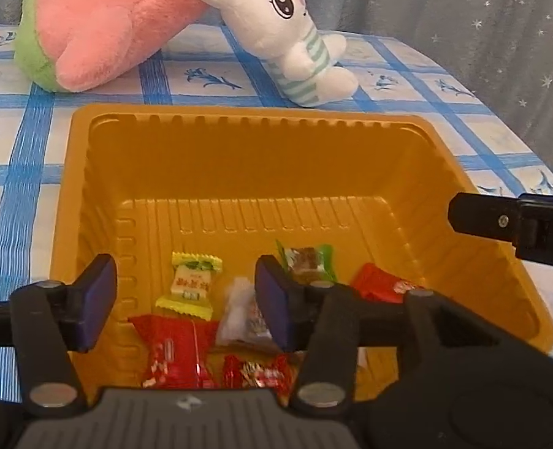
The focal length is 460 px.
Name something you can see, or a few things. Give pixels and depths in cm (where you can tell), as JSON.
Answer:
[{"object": "orange tray", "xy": [323, 127], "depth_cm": 32.3}, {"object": "green-wrapped candy", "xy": [306, 260], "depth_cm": 29.4}, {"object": "yellow candy", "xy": [194, 279], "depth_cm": 26.7}, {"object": "red packet", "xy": [176, 357], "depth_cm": 21.2}, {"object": "clear-wrapped sweet", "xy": [241, 311]}, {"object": "pink plush", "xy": [114, 11], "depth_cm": 33.8}]

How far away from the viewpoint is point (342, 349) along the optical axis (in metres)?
0.080

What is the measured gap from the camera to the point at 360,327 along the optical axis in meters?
0.097

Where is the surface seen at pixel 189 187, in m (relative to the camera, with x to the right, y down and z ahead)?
(-0.062, -0.026, 0.321)

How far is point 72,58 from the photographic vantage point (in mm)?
313

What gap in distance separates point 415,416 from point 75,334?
0.072 m

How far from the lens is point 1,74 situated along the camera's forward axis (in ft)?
1.307

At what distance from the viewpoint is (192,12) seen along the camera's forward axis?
0.388 metres

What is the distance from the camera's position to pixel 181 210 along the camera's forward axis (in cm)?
31.8

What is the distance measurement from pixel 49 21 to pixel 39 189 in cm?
15.2

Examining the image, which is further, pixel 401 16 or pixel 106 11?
pixel 401 16

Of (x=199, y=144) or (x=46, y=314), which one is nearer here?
(x=46, y=314)

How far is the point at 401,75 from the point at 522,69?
604mm

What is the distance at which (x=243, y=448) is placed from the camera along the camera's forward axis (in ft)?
0.182

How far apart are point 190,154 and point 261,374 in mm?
156

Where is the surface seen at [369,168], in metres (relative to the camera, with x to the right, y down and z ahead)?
(0.074, -0.043, 0.357)

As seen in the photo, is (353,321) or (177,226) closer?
(353,321)

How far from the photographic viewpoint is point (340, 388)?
0.069 m
